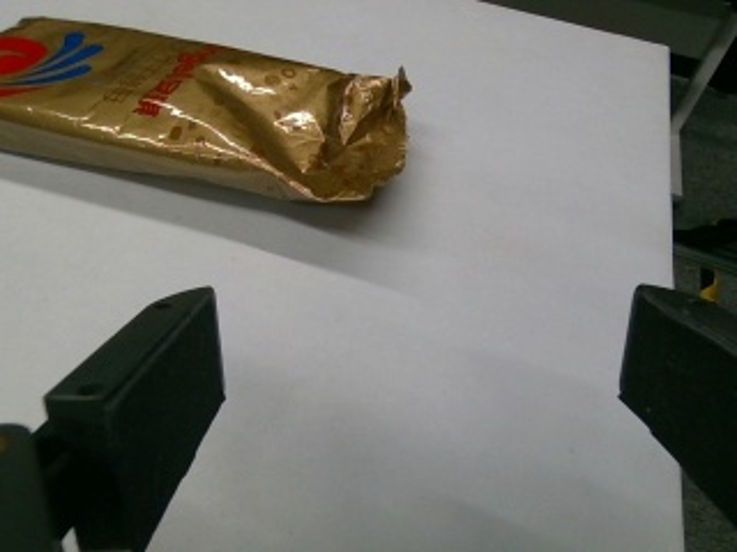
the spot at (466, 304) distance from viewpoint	17.3 cm
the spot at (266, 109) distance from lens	18.8 cm
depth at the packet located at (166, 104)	18.1 cm
